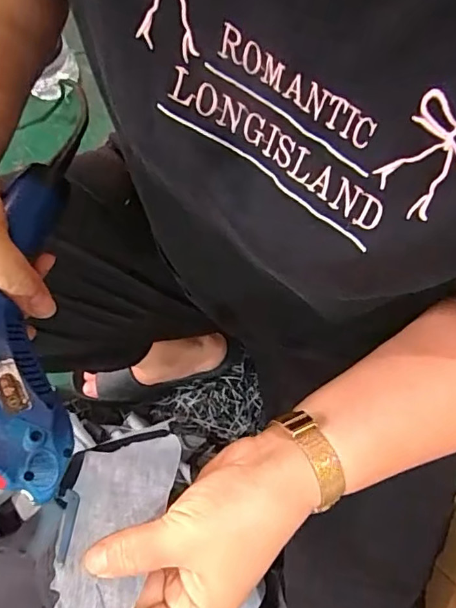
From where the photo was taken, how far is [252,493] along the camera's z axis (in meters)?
0.250

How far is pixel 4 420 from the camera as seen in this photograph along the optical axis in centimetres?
25.8

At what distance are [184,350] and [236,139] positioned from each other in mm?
434

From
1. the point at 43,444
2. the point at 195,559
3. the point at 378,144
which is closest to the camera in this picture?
the point at 378,144

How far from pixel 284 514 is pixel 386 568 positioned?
0.860 ft

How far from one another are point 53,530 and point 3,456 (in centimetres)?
4.7

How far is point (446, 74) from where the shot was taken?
0.602 ft

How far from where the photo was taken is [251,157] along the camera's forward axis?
0.259m

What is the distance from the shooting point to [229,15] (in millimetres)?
226

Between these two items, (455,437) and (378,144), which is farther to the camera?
(455,437)

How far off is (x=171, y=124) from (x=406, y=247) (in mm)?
131

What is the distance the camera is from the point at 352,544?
44.9cm

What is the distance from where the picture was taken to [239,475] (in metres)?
0.255

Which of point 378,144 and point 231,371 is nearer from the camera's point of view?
point 378,144

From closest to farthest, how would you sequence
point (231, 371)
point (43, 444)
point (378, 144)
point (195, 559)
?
point (378, 144) < point (195, 559) < point (43, 444) < point (231, 371)

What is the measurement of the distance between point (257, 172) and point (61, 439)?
17.5cm

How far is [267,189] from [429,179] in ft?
0.267

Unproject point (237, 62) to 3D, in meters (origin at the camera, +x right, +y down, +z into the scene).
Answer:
(0.005, -0.111, 0.237)

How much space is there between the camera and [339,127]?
0.224 metres

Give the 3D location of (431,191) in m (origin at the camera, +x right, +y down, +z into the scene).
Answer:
(0.083, -0.045, 0.204)

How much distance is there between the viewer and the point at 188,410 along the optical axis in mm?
733

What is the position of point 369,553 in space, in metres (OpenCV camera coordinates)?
(0.130, 0.230, 0.443)
